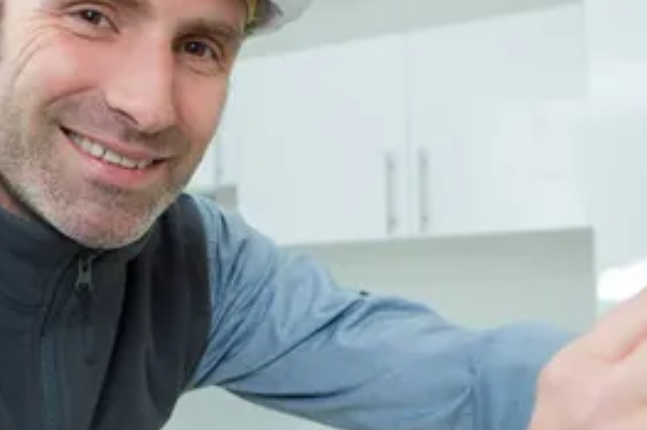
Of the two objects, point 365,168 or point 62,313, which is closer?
point 62,313

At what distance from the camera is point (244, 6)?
1076 millimetres

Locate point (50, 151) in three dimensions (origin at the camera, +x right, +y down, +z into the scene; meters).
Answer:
(-0.26, -0.06, 1.06)

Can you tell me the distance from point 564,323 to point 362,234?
2.34ft

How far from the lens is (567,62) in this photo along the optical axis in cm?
345

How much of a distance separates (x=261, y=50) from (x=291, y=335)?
3499 mm

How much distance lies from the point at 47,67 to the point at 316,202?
288 cm

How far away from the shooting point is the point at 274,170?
399 cm

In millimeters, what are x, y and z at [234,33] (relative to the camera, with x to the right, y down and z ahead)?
(-84, -172, 1065)

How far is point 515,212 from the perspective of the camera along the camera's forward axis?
11.4 ft

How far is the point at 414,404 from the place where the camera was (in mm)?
1170

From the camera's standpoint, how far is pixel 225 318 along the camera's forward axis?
1365 mm

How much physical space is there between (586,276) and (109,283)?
109 inches

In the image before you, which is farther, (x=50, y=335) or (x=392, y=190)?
(x=392, y=190)

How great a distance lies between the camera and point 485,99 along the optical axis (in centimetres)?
357

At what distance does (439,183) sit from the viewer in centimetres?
365

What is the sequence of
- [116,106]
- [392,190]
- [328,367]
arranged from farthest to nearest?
[392,190]
[328,367]
[116,106]

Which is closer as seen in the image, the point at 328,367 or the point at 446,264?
the point at 328,367

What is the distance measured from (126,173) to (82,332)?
218 millimetres

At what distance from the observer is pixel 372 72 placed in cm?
381

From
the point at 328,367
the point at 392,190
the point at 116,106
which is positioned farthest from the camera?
the point at 392,190

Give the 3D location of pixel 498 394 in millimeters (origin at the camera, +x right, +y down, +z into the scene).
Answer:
(161, 168, 1080)

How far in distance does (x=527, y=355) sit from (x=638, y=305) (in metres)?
0.44
